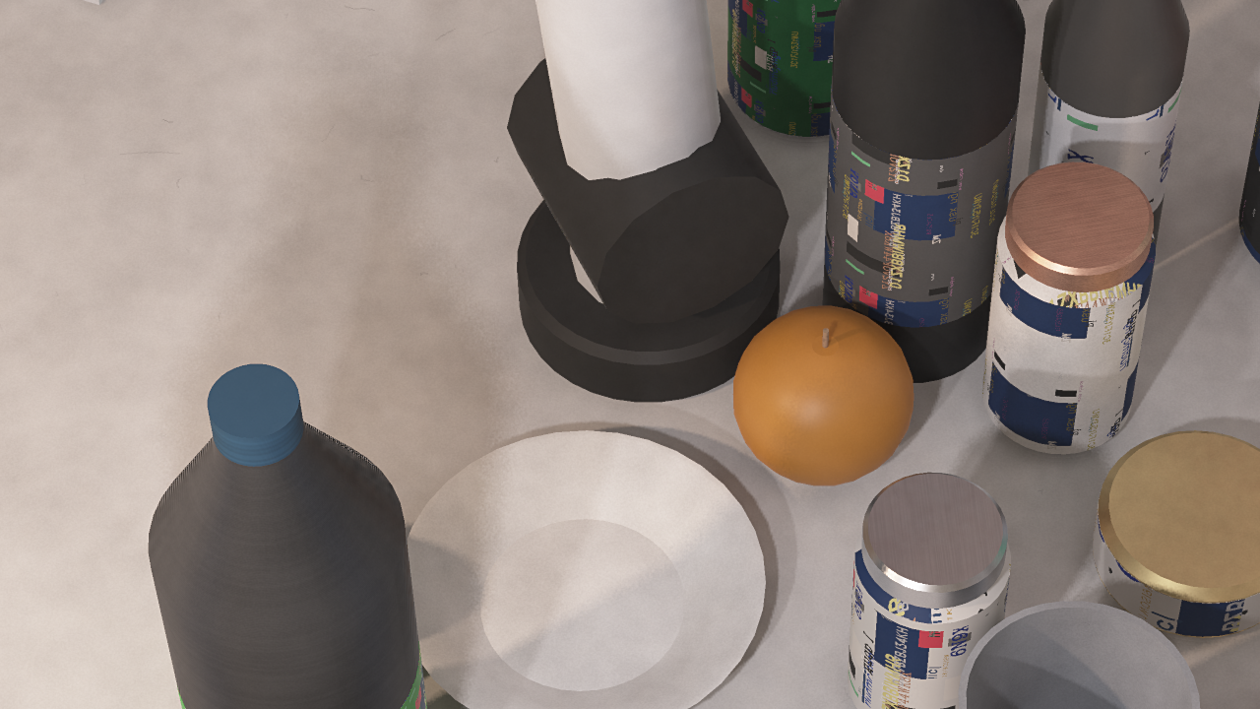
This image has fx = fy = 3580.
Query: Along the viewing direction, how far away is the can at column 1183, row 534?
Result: 146 cm.
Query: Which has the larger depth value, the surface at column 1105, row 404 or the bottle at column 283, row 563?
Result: The surface at column 1105, row 404.
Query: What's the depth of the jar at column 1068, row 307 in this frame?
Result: 144 cm.
